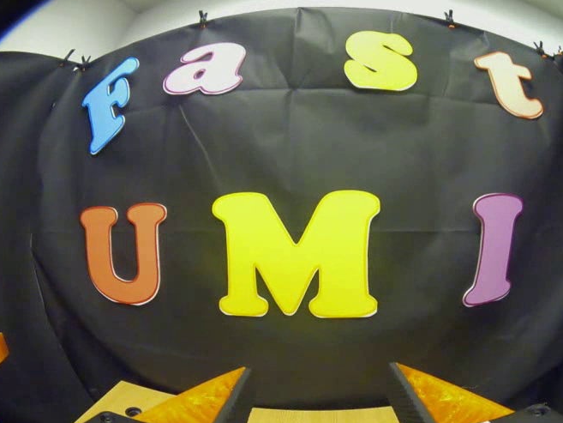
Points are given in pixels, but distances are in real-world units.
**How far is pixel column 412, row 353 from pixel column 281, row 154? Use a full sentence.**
The 3D distance between pixel column 412, row 353 and pixel column 281, row 154 comes to 627 mm.

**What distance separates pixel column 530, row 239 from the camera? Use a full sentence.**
The distance between the lens and pixel column 530, row 239 is 475 mm.

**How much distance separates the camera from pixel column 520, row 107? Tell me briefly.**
Pixel column 520, row 107 is at a depth of 484 mm.

